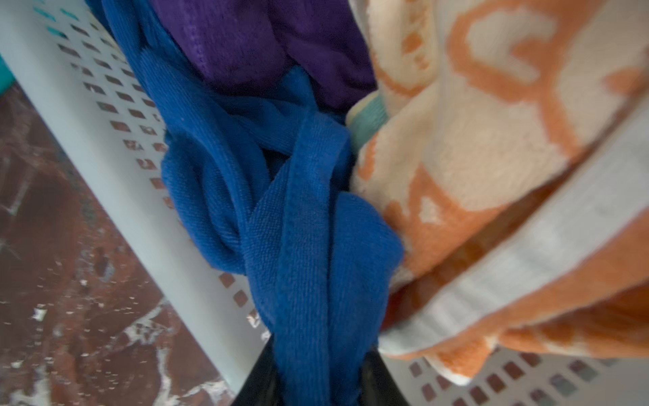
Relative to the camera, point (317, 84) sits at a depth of 13.7 cm.
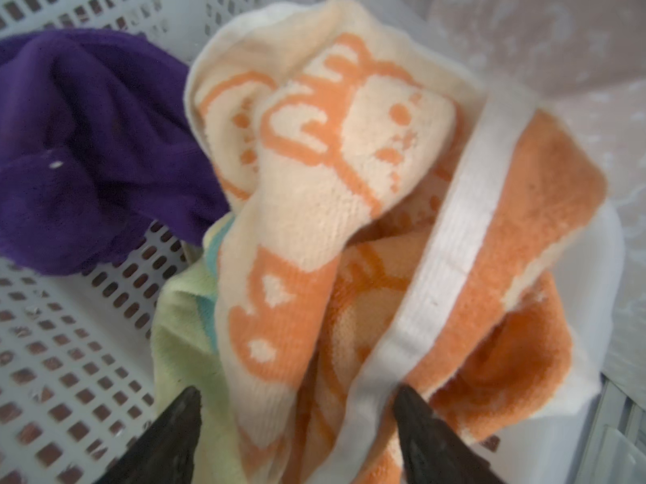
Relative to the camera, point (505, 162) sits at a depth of 7.7 cm.
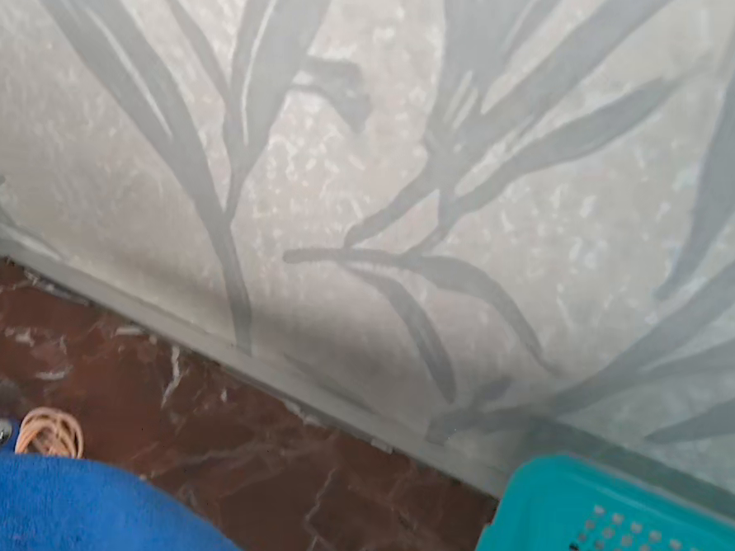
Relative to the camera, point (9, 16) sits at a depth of 40.2 cm.
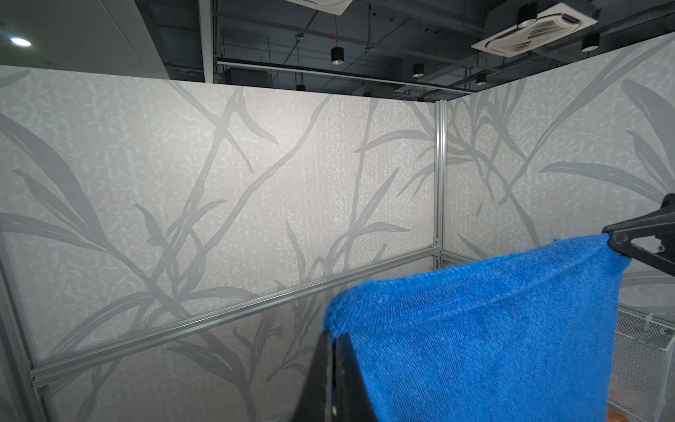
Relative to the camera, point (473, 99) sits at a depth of 83.6 cm.
